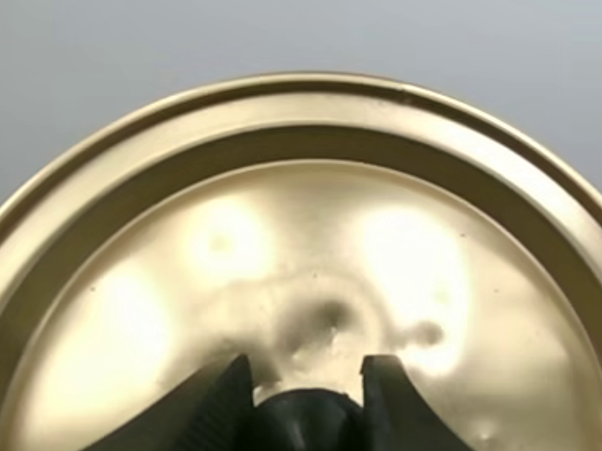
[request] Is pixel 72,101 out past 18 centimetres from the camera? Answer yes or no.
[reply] Yes.
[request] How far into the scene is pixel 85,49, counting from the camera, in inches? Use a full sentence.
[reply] Looking through the camera, pixel 85,49 is about 16.1 inches away.
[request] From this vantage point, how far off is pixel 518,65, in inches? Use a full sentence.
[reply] The z-distance from the camera to pixel 518,65 is 18.2 inches.
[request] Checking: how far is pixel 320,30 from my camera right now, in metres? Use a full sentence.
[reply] Looking through the camera, pixel 320,30 is about 0.430 metres away.
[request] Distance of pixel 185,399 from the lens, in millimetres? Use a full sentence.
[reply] Looking through the camera, pixel 185,399 is about 103 millimetres away.
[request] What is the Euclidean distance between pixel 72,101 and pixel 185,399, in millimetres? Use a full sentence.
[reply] The estimated distance from pixel 185,399 to pixel 72,101 is 352 millimetres.
